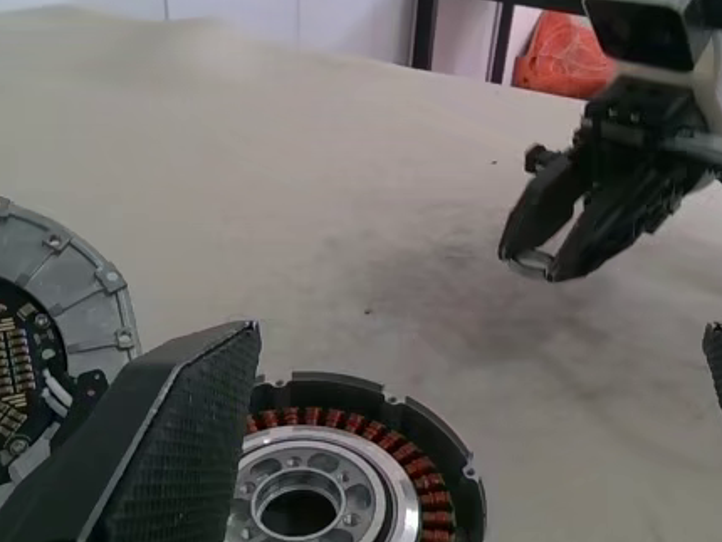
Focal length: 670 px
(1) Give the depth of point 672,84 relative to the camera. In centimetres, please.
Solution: around 25.7 centimeters
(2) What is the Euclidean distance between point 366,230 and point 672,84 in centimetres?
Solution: around 16.1 centimeters
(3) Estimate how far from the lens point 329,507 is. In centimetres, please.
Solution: around 15.9 centimeters
